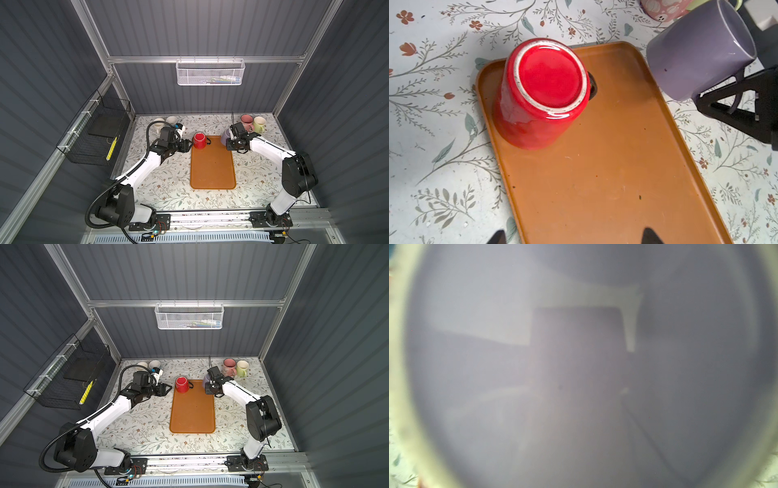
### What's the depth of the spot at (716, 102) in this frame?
It's 280 millimeters away.

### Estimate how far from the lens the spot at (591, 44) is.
Maybe 363 millimeters.

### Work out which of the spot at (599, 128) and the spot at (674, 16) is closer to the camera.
Looks like the spot at (599, 128).

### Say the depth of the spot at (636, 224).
296 millimeters, roughly.

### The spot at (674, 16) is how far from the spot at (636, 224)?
My estimate is 362 millimeters.

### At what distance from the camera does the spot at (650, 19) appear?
I'd say 453 millimeters.

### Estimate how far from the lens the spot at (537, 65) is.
About 206 millimeters.

